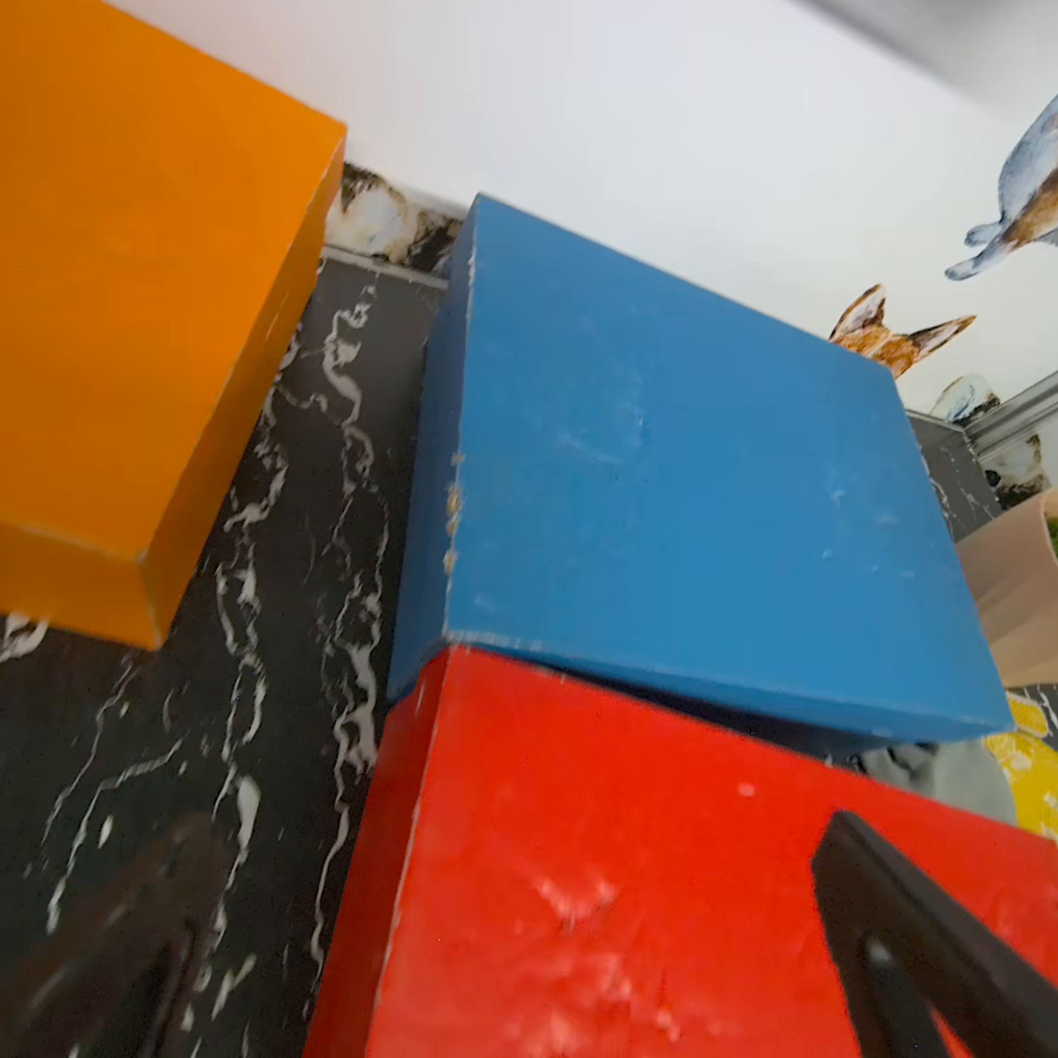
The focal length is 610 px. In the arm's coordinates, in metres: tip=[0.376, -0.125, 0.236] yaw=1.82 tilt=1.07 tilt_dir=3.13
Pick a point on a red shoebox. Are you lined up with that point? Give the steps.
Red shoebox: at (582, 893)
Spot straight below the gripper: (306, 875)
Gap right in the picture ≈ 0.075 m
Gap up in the picture ≈ -0.007 m
Picture right, in the arm's axes = (cos(yaw), sin(yaw)) = (cos(1.82), sin(1.82)) = (-0.247, 0.969)
Picture up, in the arm's axes = (-sin(yaw), cos(yaw)) = (-0.969, -0.247)
Move = gap right × picture right + gap up × picture up = 0.075 × (-0.247, 0.969) + (-0.007) × (-0.969, -0.247) = (-0.012, 0.074) m
Goal = tip + move = (0.376, -0.125) + (-0.012, 0.074) = (0.364, -0.051) m
Length of the move = √((-0.012)² + 0.074²) = 0.075 m
Lined up (within 0.02 m)? 0.075 ≥ 0.02, so no
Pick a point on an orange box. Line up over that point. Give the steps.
Orange box: at (0, 211)
Spot straight below the gripper: (306, 875)
Gap right in the picture ≈ -0.161 m
Gap up in the picture ≈ 0.197 m
Picture right, in the arm's axes = (cos(yaw), sin(yaw)) = (cos(1.82), sin(1.82)) = (-0.247, 0.969)
Picture up, in the arm's axes = (-sin(yaw), cos(yaw)) = (-0.969, -0.247)
Move = gap right × picture right + gap up × picture up = -0.161 × (-0.247, 0.969) + 0.197 × (-0.969, -0.247) = (-0.151, -0.205) m
Goal = tip + move = (0.376, -0.125) + (-0.151, -0.205) = (0.225, -0.330) m
Length of the move = √((-0.151)² + (-0.205)²) = 0.255 m
Lined up before moving (within 0.02 m)? 0.255 ≥ 0.02, so no
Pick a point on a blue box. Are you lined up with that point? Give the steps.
Blue box: at (679, 514)
Spot straight below the gripper: (306, 875)
Gap right in the picture ≈ 0.133 m
Gap up in the picture ≈ 0.142 m
Picture right, in the arm's axes = (cos(yaw), sin(yaw)) = (cos(1.82), sin(1.82)) = (-0.247, 0.969)
Picture up, in the arm's axes = (-sin(yaw), cos(yaw)) = (-0.969, -0.247)
Move = gap right × picture right + gap up × picture up = 0.133 × (-0.247, 0.969) + 0.142 × (-0.969, -0.247) = (-0.170, 0.094) m
Goal = tip + move = (0.376, -0.125) + (-0.170, 0.094) = (0.206, -0.031) m
Length of the move = √((-0.170)² + 0.094²) = 0.194 m
Lined up (within 0.02 m)? 0.194 ≥ 0.02, so no
